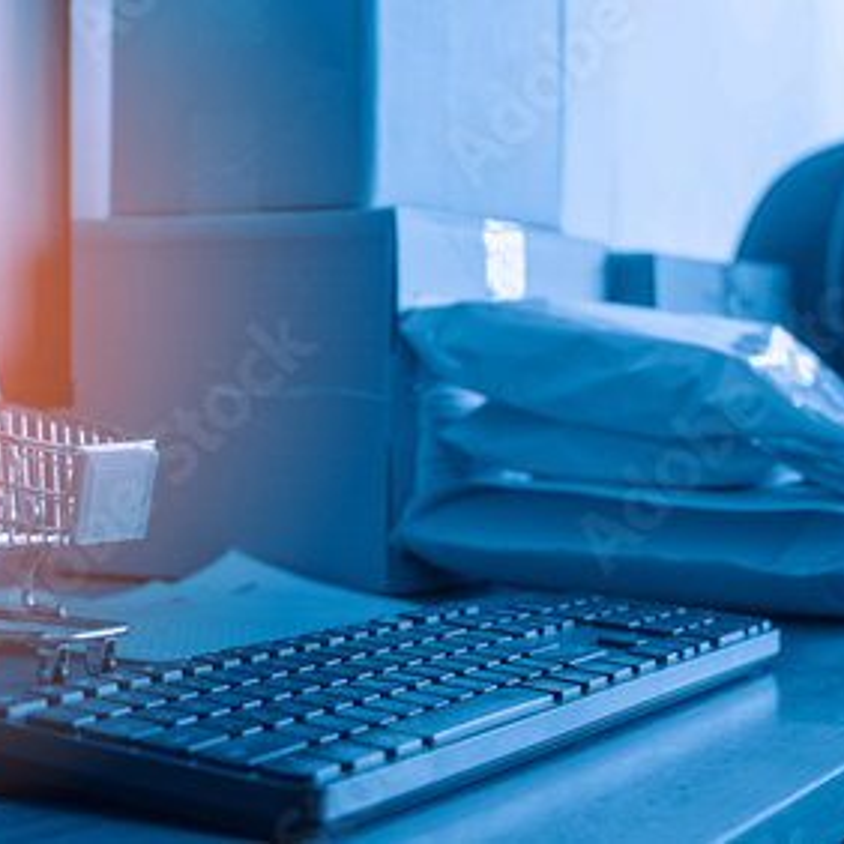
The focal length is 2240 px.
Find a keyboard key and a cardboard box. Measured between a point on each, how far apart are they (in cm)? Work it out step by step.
Keyboard key: at (474, 716), depth ≈ 76.2 cm
Cardboard box: at (282, 372), depth ≈ 129.4 cm
Difference across the image ≈ 13.5 cm
Depth difference = 129.4 - 76.2 = 53.2 cm
Total distance = sqrt(difference across the image^2 + depth difference^2) = sqrt(13.5^2 + 53.2^2) = 54.9 cm
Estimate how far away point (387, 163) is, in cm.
129.6
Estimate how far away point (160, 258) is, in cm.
131.9
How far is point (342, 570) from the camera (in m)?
1.276
